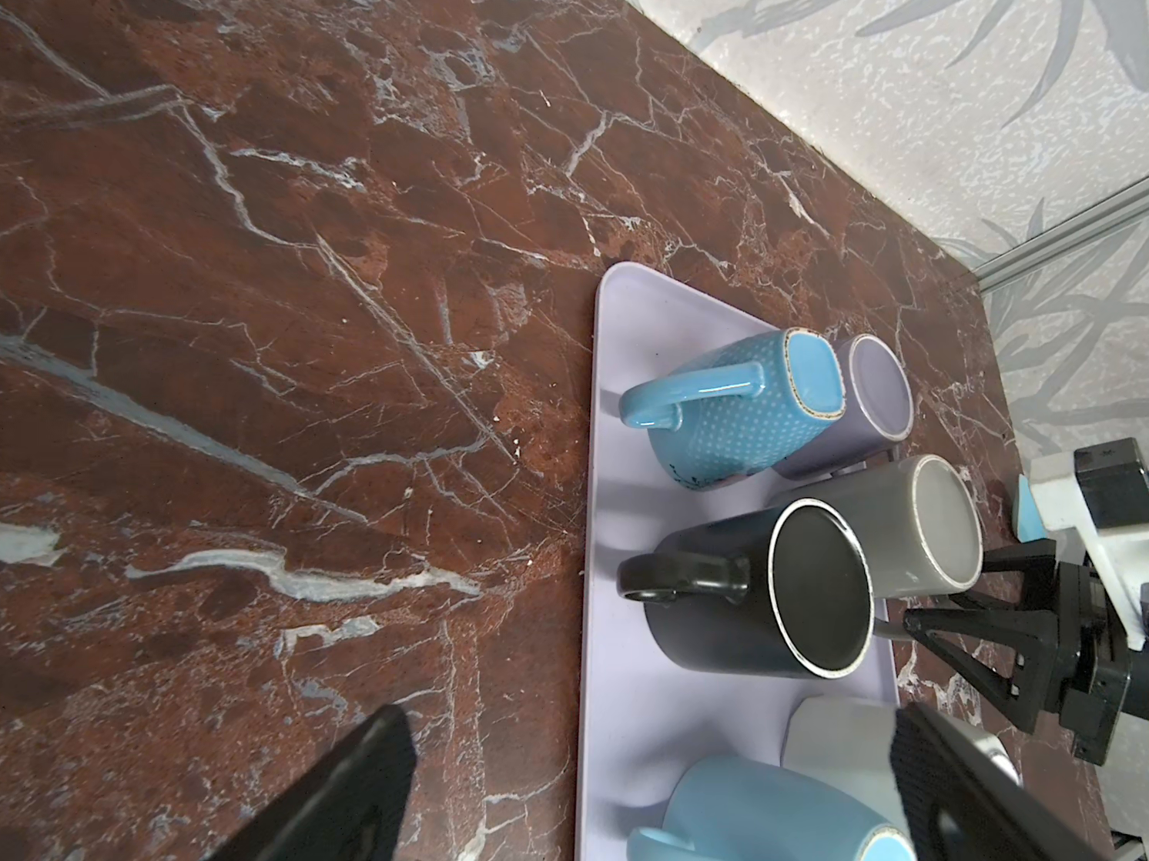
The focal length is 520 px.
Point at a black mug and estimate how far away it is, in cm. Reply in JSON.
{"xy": [750, 589], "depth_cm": 23.6}
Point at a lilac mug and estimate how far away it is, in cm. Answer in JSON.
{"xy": [873, 425], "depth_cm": 34.2}
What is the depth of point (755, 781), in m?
0.26
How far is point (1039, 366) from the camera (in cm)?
77.7
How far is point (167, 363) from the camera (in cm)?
20.8
